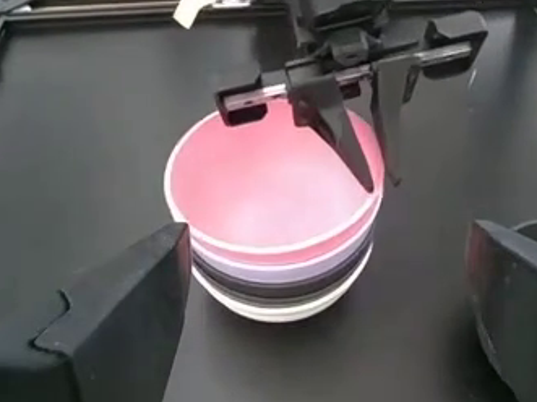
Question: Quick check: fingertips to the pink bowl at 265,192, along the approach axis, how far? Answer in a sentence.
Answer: Only counting the approach direction, the pink bowl at 265,192 is forward of the fingertip plane by 29.7 cm.

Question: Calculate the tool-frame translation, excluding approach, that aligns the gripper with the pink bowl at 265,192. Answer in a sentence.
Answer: The alignment correction needed for the pink bowl at 265,192 in the gripper frame is 2.7 cm to the left and 11.8 cm down.

